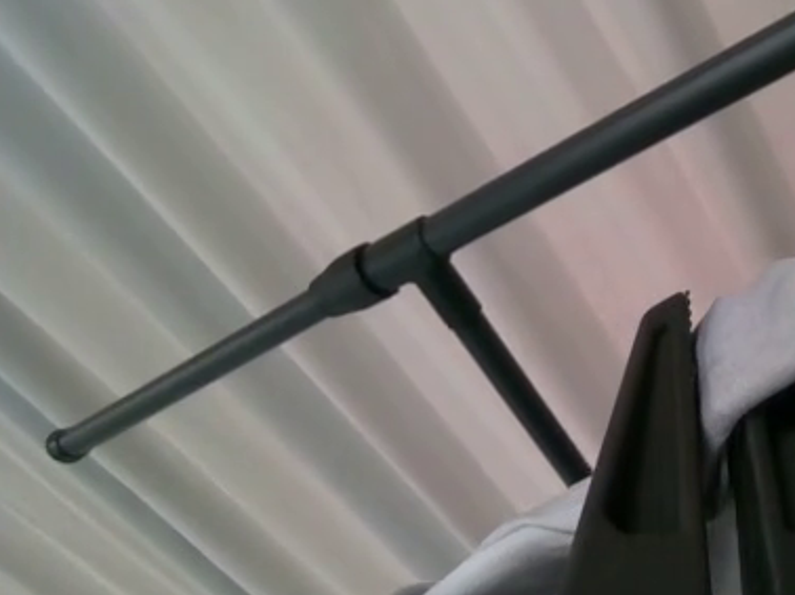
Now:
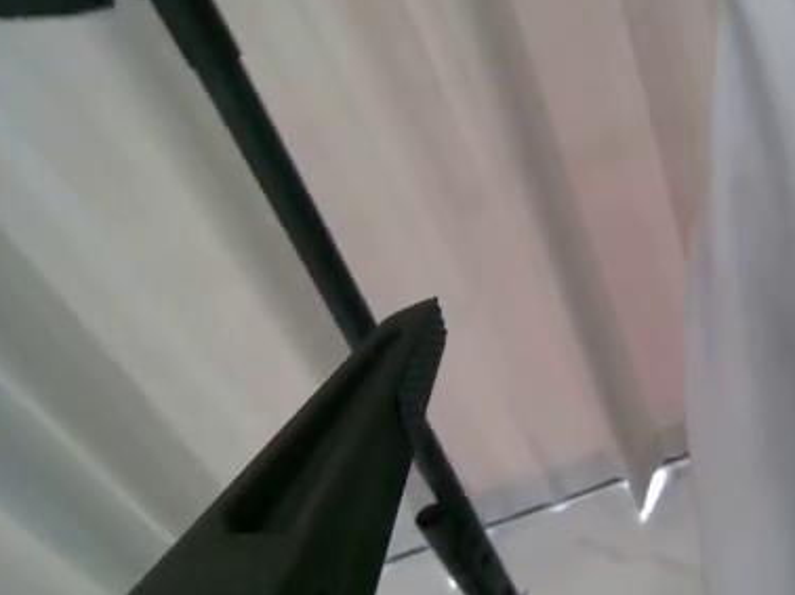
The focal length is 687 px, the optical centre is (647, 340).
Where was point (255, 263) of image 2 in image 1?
[552, 366]
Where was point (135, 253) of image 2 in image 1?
[468, 363]
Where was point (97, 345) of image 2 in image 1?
[449, 434]
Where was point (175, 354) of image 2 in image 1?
[501, 440]
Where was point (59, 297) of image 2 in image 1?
[422, 399]
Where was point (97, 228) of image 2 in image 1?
[442, 346]
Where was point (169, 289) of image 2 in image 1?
[493, 389]
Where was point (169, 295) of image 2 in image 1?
[493, 394]
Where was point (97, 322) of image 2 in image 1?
[447, 417]
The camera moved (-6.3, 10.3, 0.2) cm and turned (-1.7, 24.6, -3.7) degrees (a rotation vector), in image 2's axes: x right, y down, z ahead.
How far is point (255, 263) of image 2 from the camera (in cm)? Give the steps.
Match in image 1: (552, 366)
Lens distortion: small
Corrected for the turn = (552, 366) rotated by (1.7, -24.6, 3.7) degrees = (209, 330)
Shift in y = 330 - 263 = 67 px
Pixels from centre = 330 - 340 = -10 px
Depth = (focal length · move down - pixels from centre · move ahead) / shift = (687 · 10.3 - (-10) · 0.2) / 67 = (7076.1 - (-2)) / 67 = 7078.1 / 67 = 105.6 cm
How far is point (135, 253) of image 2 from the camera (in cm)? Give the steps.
Match in image 1: (468, 363)
Lens distortion: too large to triangulate
Depth by eye ≈ 103.6 cm
